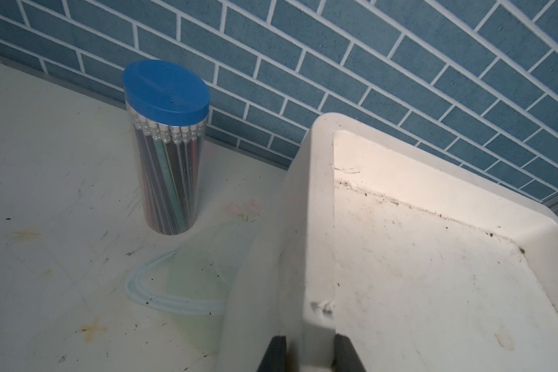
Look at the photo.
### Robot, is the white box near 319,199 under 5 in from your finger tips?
Yes.

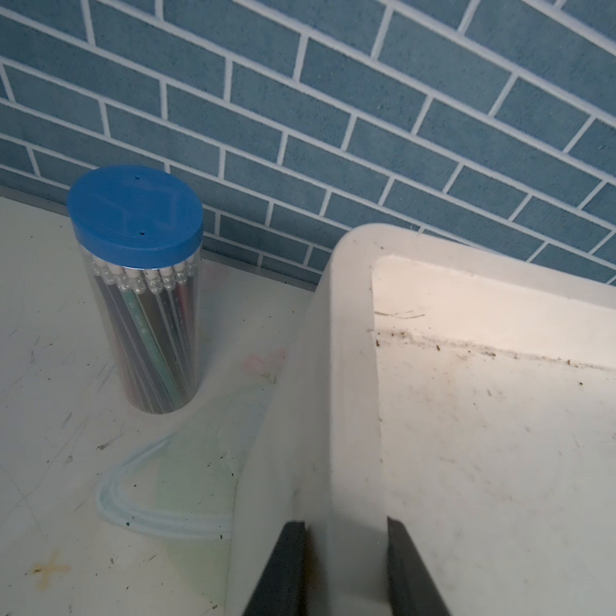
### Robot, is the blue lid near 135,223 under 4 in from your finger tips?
No.

